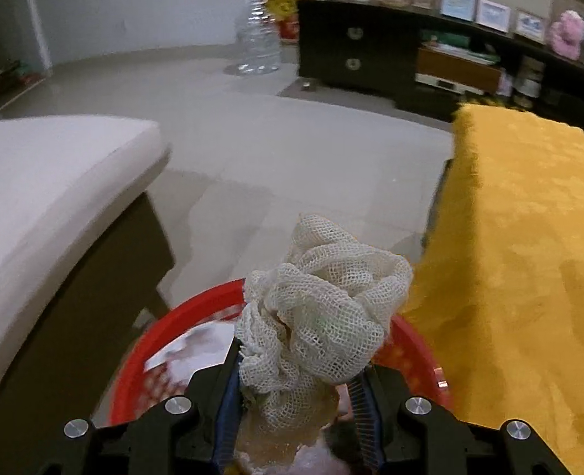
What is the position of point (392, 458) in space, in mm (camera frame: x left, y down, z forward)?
(-21, 46, 59)

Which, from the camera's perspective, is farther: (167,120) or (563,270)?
(167,120)

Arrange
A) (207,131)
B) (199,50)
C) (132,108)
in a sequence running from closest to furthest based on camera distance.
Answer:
1. (207,131)
2. (132,108)
3. (199,50)

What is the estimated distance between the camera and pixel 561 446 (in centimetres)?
15.0

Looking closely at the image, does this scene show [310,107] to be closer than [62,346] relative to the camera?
No

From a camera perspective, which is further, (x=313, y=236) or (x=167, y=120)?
(x=167, y=120)

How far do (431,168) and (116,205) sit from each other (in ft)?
3.121

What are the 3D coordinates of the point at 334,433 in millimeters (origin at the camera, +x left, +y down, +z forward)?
(-26, 120, 185)

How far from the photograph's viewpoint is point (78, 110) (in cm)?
161.6

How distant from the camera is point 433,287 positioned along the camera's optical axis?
1.127 feet

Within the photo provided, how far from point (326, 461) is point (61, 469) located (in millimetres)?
192

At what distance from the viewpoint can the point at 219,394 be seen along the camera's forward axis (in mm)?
79

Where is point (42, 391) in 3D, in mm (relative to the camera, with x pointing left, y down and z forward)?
(329, 194, 326)

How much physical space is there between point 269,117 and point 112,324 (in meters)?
1.047

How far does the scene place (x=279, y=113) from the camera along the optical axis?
131.6 cm

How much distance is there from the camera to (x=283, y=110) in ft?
4.366

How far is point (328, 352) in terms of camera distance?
8.7 cm

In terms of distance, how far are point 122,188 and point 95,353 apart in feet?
0.825

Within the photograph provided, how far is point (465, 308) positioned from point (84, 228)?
400mm

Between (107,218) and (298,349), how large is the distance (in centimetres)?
38.8

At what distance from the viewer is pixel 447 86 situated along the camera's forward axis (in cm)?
122.4

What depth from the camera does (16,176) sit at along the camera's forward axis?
0.337 meters

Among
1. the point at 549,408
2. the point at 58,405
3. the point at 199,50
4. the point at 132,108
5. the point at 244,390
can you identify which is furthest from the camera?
the point at 199,50
